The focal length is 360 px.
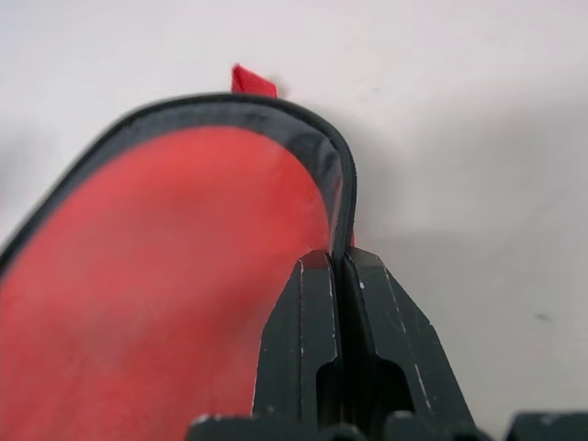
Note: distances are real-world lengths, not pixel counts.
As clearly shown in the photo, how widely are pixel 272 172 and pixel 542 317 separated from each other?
9.6 cm

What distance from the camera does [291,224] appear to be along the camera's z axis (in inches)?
4.53

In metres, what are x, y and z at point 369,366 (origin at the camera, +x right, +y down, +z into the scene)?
(0.014, 0.025, 0.063)

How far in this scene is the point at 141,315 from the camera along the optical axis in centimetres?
12.1

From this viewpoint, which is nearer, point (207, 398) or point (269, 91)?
point (207, 398)

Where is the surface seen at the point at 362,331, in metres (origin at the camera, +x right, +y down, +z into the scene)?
(0.014, 0.021, 0.067)

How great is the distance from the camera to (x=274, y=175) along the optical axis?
0.420 ft

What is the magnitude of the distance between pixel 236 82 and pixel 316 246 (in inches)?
4.75

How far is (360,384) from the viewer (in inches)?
2.56

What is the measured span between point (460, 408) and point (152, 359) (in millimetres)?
87

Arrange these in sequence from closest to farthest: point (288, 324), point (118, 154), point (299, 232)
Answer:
point (288, 324), point (299, 232), point (118, 154)

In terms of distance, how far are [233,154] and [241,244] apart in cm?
4.1

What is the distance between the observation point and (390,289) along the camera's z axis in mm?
73

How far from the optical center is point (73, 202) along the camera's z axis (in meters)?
0.181

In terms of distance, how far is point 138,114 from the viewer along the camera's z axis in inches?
7.40

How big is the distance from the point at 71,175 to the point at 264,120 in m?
0.122

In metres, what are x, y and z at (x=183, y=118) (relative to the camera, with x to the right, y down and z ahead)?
(-0.049, -0.047, 0.167)

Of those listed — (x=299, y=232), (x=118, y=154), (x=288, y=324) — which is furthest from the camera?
(x=118, y=154)

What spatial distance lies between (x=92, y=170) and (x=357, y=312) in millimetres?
170

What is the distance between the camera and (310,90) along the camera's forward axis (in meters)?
0.178

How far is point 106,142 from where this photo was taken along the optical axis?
19.3cm

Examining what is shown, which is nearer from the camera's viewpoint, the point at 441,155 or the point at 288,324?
the point at 288,324
